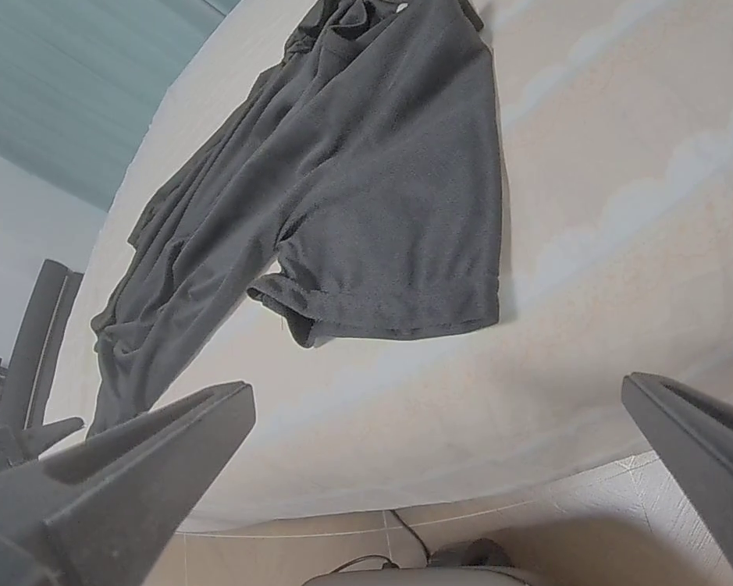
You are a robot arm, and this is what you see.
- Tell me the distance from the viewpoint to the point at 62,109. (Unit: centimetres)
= 178.9
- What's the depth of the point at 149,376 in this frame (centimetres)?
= 36.2
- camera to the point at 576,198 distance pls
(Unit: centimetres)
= 13.4
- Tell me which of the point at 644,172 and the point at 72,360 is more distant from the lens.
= point at 72,360
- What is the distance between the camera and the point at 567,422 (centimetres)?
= 15.6
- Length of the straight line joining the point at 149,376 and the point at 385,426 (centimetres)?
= 26.7
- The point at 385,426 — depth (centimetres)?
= 19.1
